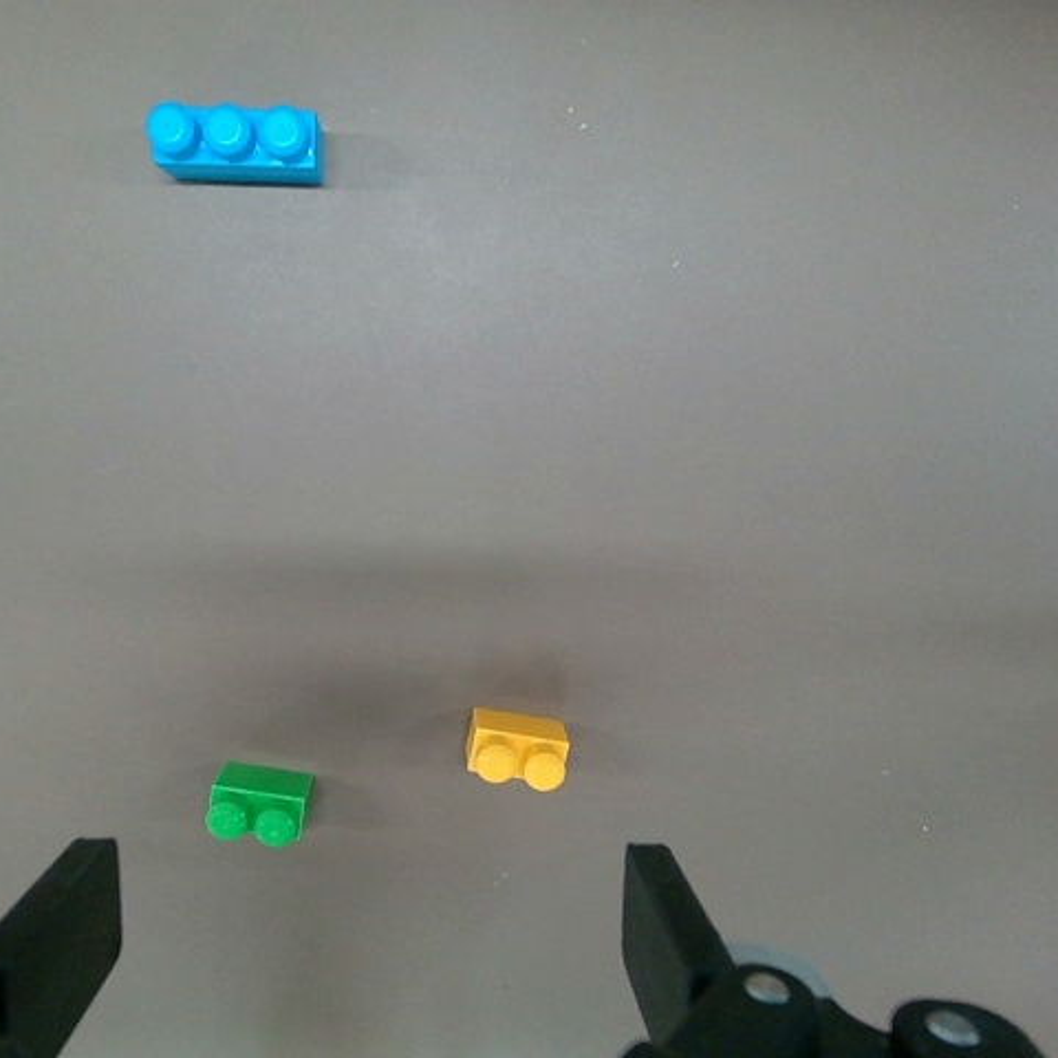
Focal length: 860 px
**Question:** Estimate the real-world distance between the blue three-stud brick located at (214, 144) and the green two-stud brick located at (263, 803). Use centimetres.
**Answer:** 40.4 centimetres

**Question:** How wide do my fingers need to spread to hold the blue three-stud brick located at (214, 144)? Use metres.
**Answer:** 0.044 metres

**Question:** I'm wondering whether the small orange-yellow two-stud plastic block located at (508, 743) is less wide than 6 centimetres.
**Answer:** Yes

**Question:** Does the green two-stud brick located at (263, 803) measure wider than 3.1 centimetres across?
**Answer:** Yes

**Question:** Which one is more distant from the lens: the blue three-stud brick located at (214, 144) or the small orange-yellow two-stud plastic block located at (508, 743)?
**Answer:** The small orange-yellow two-stud plastic block

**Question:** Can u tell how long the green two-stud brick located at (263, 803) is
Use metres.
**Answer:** 0.064 metres

